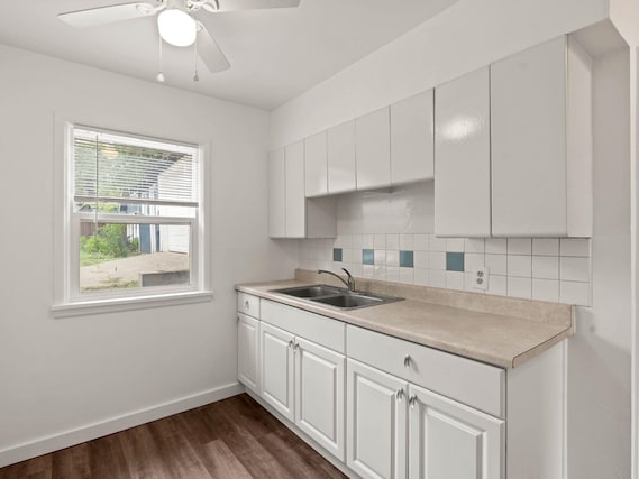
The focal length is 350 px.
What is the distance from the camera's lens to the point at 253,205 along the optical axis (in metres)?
3.05

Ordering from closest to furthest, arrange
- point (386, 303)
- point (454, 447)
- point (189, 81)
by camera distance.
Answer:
point (454, 447), point (386, 303), point (189, 81)

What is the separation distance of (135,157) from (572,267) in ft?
9.00

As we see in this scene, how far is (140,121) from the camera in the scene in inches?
97.0

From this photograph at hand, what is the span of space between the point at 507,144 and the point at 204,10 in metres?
1.56

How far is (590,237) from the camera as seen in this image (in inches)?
61.2

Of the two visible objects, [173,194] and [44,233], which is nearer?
[44,233]

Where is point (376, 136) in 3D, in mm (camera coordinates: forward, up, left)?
(2112, 618, -339)

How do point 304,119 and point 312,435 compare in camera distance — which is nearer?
point 312,435

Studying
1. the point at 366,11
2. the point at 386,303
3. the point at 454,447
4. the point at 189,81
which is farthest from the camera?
the point at 189,81

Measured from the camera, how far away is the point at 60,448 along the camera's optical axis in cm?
214

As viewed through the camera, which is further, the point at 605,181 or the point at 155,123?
the point at 155,123

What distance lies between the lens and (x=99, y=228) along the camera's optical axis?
236 cm

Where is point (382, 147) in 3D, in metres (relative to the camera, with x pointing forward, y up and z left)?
(2.08, 0.54, -0.37)

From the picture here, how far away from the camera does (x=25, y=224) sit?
204 cm

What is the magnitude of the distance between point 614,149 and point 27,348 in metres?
3.23

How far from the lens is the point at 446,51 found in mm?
1787

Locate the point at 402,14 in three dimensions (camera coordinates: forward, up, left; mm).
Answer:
(1807, 1152, -421)

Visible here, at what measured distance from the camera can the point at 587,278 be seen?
5.17 feet

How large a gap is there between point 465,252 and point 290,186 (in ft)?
4.78

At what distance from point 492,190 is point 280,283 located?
1922 millimetres

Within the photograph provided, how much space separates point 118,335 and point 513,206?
2.51 m

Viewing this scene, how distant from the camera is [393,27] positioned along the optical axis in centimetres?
192
